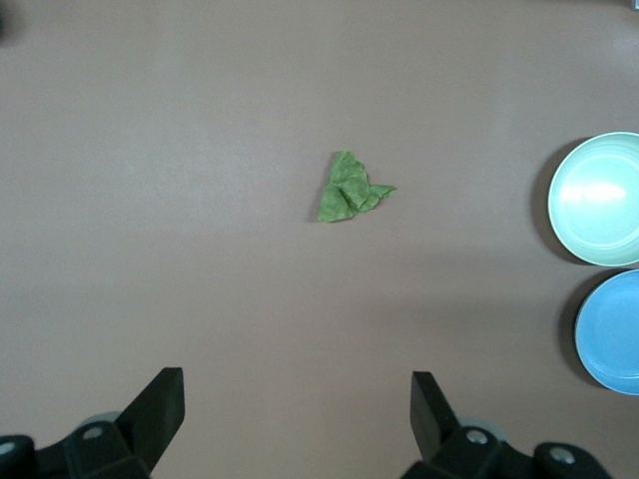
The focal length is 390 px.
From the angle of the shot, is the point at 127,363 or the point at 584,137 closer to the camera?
the point at 584,137

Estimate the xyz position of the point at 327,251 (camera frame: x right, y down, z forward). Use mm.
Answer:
(8, 13, 611)

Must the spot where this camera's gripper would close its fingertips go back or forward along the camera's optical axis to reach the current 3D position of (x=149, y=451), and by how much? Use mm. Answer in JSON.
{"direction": "back", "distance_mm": 40}

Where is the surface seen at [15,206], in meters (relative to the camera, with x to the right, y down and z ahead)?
(-0.494, -0.061, 0.617)

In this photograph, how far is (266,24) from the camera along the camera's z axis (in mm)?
587

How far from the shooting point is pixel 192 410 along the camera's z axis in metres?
0.636

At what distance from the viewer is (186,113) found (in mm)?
599

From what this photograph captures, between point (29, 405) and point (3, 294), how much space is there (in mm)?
190

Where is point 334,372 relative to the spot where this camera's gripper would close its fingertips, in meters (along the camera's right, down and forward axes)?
(0.030, 0.146, 0.461)

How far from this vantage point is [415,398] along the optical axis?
0.465ft

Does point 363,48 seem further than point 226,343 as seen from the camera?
No

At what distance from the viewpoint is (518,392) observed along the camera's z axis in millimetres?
621

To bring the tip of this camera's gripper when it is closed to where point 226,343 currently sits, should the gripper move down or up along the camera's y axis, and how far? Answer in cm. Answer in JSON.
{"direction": "down", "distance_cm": 10.0}

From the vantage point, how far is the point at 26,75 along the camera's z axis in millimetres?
600

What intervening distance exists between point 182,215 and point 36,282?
0.881 ft

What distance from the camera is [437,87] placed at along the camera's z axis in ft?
1.927

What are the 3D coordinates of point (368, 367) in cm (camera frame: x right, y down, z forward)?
(7.4, 20.0, 62.3)

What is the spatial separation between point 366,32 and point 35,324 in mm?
708

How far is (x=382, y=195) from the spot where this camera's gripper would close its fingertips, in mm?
461

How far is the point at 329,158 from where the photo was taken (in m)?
0.600

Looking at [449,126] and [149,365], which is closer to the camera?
[449,126]

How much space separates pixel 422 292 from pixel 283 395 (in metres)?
0.281

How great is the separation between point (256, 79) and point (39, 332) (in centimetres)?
54.3

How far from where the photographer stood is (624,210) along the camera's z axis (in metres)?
0.589

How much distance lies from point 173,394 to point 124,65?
61.7cm
